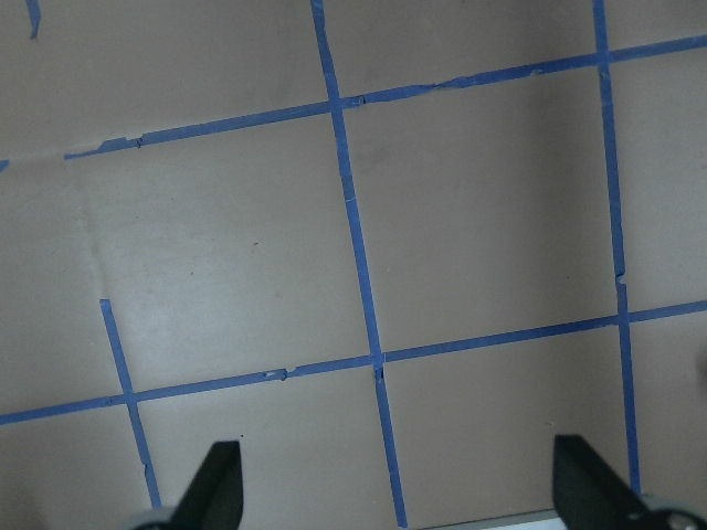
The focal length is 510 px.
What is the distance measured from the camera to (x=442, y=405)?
1.671 feet

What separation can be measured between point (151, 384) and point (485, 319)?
33.2cm

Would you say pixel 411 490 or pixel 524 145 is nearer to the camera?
pixel 524 145

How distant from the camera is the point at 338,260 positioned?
0.483 m

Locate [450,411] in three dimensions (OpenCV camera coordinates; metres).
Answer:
(0.094, 0.145, 0.510)

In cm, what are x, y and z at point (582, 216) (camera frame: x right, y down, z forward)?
(21.0, -4.5, 47.5)

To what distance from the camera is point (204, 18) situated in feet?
1.460

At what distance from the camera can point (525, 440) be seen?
516 millimetres

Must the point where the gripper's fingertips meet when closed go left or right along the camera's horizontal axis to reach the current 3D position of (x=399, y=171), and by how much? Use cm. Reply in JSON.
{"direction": "right", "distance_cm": 2.8}

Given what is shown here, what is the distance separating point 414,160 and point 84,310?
0.344 m

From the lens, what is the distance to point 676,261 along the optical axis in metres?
0.482

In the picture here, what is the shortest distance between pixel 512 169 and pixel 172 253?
1.060 feet

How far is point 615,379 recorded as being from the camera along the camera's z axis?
504 millimetres

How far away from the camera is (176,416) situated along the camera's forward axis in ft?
1.679

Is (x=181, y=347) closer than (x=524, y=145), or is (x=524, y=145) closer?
(x=524, y=145)

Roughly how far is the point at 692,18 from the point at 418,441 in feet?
1.511

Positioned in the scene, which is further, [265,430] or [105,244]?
[265,430]

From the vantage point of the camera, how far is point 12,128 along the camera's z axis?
1.516 feet

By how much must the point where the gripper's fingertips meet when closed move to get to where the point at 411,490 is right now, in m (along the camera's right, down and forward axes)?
(0.045, 0.174, 0.366)

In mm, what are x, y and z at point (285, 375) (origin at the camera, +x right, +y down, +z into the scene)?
(-69, 109, 504)

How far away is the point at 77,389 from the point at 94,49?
321mm

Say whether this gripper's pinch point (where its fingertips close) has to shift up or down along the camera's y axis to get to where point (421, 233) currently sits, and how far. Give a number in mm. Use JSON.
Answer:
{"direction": "up", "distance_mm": 87}

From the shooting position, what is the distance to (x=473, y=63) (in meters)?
0.451

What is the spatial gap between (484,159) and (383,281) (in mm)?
144

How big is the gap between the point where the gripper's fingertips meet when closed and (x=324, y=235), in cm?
33.3
